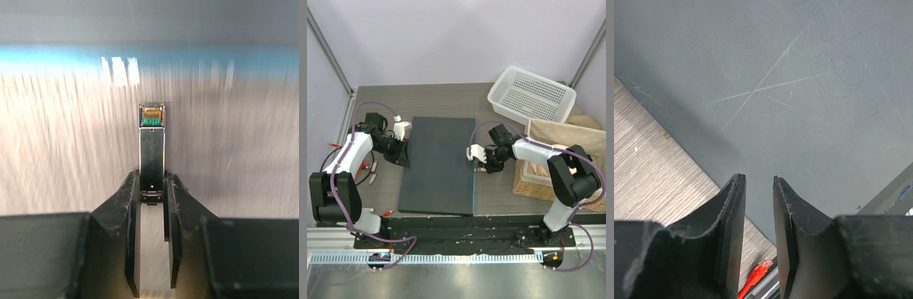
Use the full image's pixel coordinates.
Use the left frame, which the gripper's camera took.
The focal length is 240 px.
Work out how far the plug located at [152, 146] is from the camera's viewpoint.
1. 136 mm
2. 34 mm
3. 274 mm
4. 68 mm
1. 136 mm
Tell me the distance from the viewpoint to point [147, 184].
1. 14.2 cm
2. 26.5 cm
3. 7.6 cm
1. 14.2 cm
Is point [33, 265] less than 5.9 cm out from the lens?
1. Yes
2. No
1. Yes
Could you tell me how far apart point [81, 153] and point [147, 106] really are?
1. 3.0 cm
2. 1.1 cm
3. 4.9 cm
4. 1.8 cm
3. 4.9 cm
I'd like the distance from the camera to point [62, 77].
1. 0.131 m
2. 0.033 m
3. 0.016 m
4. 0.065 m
1. 0.131 m
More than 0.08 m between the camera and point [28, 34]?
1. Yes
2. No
1. Yes
